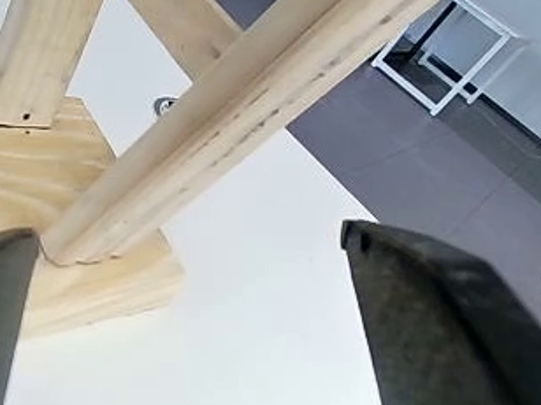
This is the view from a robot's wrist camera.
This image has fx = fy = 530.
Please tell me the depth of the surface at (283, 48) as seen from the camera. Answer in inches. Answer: 5.8 inches.
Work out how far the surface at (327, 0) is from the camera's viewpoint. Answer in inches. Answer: The surface at (327, 0) sits about 5.5 inches away.
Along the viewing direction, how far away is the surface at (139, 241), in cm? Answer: It's about 22.9 centimetres away.
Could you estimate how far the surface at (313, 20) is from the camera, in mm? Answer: 142 millimetres or so.
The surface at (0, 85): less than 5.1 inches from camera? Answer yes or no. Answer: No.
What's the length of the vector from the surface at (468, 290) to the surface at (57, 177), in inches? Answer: approx 8.2 inches
